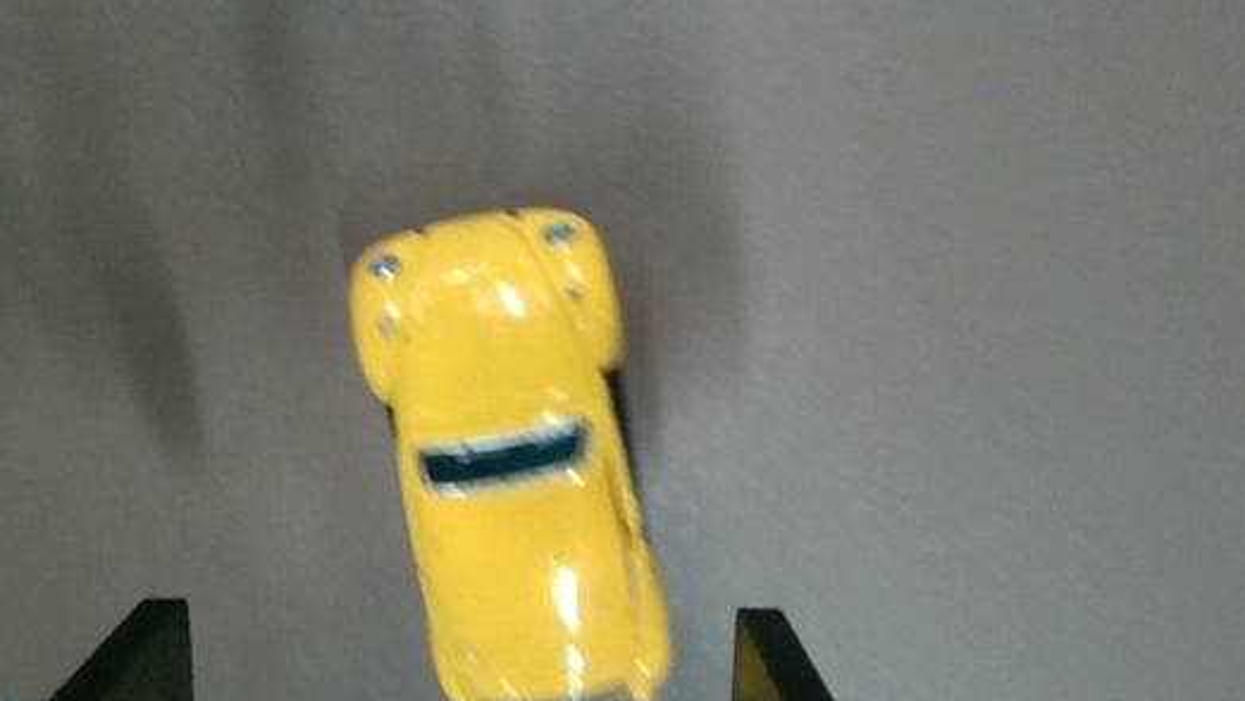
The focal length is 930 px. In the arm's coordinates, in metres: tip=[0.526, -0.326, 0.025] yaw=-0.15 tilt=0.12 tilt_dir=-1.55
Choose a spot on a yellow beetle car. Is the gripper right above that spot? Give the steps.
Yellow beetle car: pixel (485, 318)
Spot straight below the gripper: (464, 660)
Error right in the picture ≈ 0.005 m
Error up in the picture ≈ 0.062 m
Picture right, in the arm's axes = (cos(yaw), sin(yaw)) = (cos(-0.15), sin(-0.15)) = (0.989, -0.149)
Picture up, in the arm's axes = (-sin(yaw), cos(yaw)) = (0.149, 0.989)
Move = error right * picture right + error up * picture up = 0.005 * (0.989, -0.149) + 0.062 * (0.149, 0.989) = (0.014, 0.061) m
Goal = tip + move = (0.526, -0.326) + (0.014, 0.061) = (0.540, -0.265) m
Distance to move = sqrt(0.014^2 + 0.061^2) = 0.063 m
Lined up (within 0.02 m)? 0.063 >= 0.02, so no
